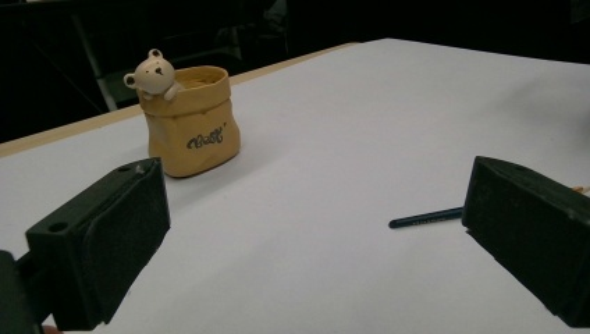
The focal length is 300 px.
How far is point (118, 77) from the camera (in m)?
1.48
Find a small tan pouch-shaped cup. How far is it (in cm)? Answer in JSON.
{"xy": [191, 121], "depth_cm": 24.6}
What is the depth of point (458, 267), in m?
0.18
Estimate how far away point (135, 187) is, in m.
0.07
